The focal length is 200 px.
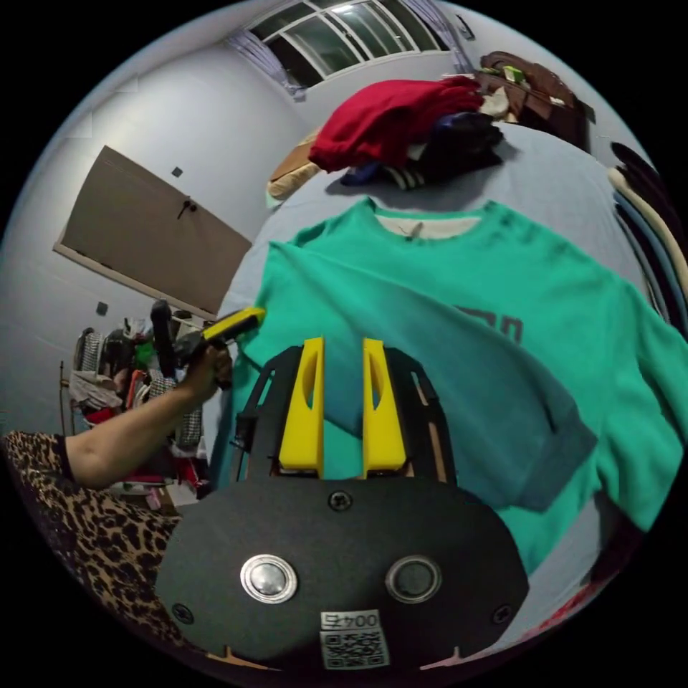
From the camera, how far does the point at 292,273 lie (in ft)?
1.111

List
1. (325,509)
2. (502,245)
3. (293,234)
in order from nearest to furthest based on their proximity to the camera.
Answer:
(325,509), (502,245), (293,234)

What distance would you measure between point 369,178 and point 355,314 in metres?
0.322

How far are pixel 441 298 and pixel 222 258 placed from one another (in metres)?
1.907

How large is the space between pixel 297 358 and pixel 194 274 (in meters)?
1.999

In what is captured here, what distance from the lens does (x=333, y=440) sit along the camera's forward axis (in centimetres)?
23.5

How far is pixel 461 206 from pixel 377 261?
170 mm

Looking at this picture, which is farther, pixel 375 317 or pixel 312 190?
pixel 312 190

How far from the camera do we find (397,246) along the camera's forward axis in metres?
0.262

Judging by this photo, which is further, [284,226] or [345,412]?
[284,226]

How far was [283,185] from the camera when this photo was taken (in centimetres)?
137.9

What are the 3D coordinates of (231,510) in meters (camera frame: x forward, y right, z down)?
(0.039, -0.031, 0.045)

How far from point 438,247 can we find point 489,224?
8.4 cm

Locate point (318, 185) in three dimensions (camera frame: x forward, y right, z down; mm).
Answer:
(446, -73, -455)

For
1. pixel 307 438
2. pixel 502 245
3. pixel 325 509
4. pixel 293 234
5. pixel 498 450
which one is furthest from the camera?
pixel 293 234

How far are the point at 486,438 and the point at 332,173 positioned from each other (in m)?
0.666

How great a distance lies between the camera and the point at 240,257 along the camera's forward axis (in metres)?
1.576

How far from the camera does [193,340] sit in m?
0.279

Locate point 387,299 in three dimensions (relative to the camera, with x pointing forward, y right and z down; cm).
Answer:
(23.7, 5.2, -6.0)

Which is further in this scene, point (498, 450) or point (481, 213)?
point (481, 213)

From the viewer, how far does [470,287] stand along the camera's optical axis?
199 mm

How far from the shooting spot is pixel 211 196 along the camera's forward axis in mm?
1472

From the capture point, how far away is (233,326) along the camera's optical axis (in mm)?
311
